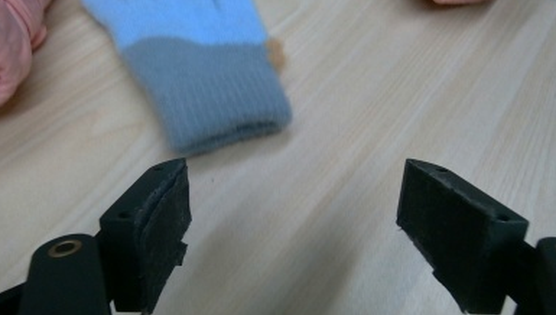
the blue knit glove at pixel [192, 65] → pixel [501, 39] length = 6.9 inches
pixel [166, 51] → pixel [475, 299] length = 5.9 inches
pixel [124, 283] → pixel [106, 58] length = 5.2 inches
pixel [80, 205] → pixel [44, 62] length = 3.3 inches
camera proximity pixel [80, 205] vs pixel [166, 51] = Pixel [80, 205]
